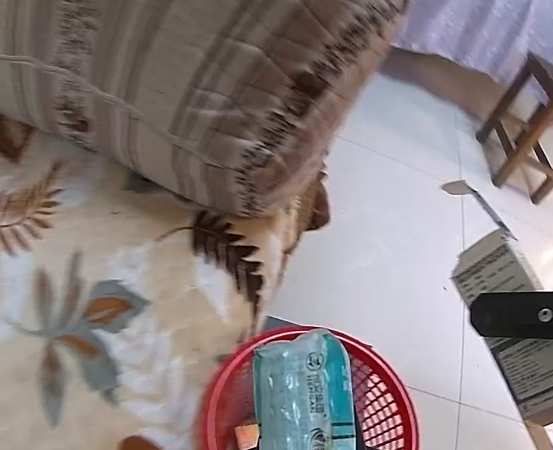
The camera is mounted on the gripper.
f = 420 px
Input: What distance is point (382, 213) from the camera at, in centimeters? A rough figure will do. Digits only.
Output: 120
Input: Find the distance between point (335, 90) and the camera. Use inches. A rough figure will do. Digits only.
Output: 14
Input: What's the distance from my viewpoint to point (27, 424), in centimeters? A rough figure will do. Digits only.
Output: 29
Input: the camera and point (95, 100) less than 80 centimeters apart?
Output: Yes
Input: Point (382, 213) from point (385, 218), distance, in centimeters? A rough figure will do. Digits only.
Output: 2
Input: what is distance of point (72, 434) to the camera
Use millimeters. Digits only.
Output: 298
